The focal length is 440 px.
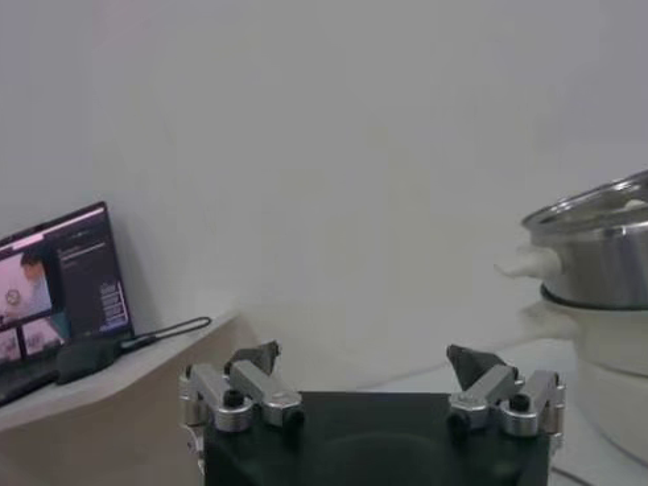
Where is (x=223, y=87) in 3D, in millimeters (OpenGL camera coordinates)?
(-173, 269, -765)

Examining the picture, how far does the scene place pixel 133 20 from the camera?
2.612 feet

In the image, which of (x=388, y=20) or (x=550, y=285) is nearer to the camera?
(x=550, y=285)

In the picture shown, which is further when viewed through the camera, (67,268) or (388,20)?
(67,268)

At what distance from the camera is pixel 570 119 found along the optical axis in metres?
0.640

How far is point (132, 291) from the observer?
83.1 centimetres

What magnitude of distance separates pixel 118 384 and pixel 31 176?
1.929 feet

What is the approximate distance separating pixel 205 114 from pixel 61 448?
718 mm

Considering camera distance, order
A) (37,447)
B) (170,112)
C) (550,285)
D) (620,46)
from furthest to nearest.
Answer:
1. (37,447)
2. (170,112)
3. (620,46)
4. (550,285)

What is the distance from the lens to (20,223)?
0.877m

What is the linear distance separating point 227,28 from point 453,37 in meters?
0.382

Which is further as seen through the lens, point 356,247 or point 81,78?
point 81,78

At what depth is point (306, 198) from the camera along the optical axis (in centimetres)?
74.4

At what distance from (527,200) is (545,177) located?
4.4 cm

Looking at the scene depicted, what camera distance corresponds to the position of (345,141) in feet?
2.369

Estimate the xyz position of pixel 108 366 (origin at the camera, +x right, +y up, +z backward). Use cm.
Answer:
(-27.5, -15.8, -56.9)

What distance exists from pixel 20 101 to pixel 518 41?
90.6 cm

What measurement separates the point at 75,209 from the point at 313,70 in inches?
20.47

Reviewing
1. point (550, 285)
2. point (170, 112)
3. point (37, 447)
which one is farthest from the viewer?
point (37, 447)

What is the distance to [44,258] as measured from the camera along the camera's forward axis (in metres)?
0.835

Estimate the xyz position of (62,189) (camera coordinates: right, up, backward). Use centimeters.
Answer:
(-49.7, 10.2, -85.1)

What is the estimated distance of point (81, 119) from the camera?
32.79 inches

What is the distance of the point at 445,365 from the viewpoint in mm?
700
